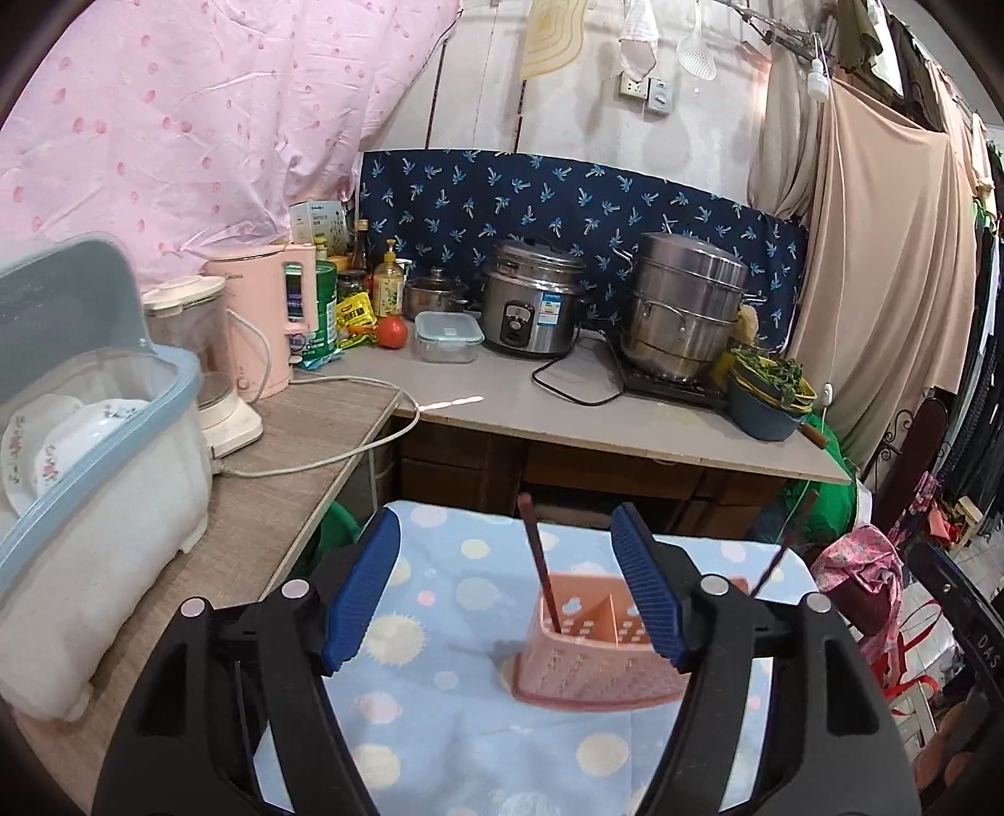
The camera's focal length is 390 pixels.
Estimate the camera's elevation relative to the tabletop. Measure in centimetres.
38.3

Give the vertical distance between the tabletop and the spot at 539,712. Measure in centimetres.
0.0

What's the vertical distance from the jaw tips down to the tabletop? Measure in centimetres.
28.5

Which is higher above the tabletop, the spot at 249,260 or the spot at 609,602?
spot at 249,260

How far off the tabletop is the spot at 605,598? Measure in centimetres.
11.6

